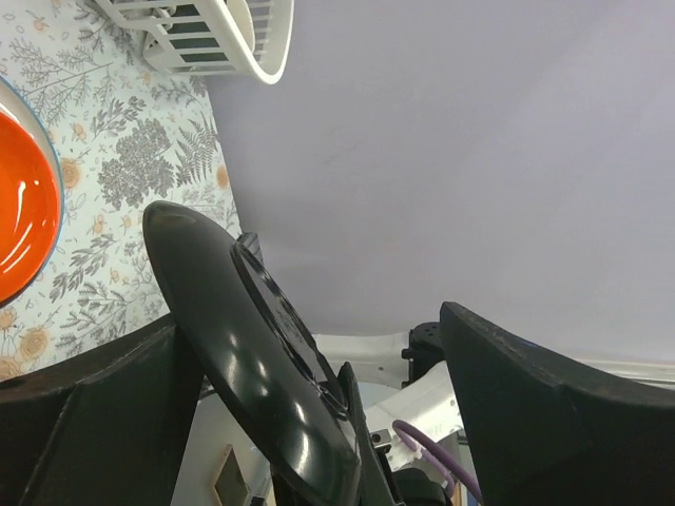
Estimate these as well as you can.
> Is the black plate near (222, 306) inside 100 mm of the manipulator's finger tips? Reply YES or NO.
YES
